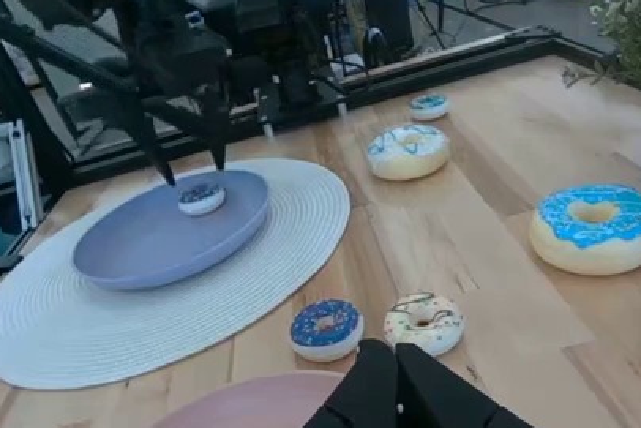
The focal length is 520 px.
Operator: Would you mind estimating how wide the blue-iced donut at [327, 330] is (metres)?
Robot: 0.046
